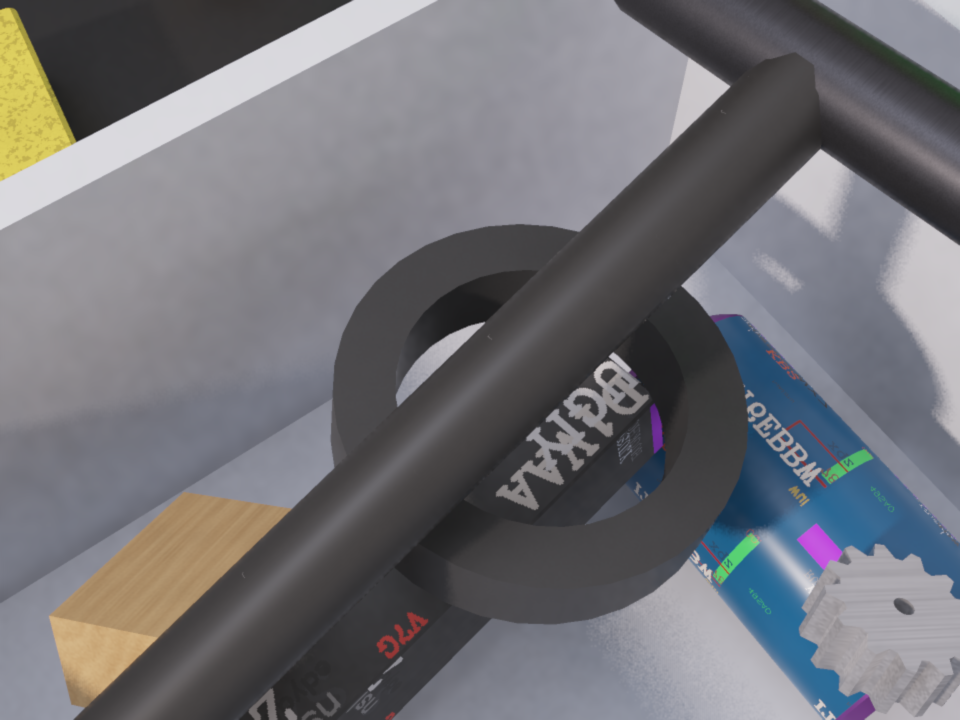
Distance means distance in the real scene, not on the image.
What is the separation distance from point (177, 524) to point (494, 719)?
5.13 inches

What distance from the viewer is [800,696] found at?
39.8 centimetres

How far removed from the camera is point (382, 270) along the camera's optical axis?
402 millimetres

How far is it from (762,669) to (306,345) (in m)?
0.18

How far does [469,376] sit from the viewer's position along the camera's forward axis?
26.7 centimetres

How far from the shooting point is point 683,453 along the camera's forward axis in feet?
1.02

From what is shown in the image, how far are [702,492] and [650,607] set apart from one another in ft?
0.38

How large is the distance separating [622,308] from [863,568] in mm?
113

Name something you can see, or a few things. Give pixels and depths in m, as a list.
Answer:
- gear (886, 629): 0.312 m

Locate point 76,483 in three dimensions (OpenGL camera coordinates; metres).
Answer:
(-0.125, -0.038, -0.385)

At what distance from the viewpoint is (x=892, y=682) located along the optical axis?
30.8 cm

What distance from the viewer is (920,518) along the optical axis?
1.193 ft

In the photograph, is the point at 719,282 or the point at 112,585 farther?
the point at 719,282

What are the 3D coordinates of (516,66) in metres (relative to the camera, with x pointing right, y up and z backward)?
(0.011, 0.086, -0.361)

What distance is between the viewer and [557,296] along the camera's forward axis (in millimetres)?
269

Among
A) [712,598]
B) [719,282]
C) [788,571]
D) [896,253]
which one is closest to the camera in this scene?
[788,571]

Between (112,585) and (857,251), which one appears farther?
(857,251)

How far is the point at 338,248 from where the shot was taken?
14.79 inches
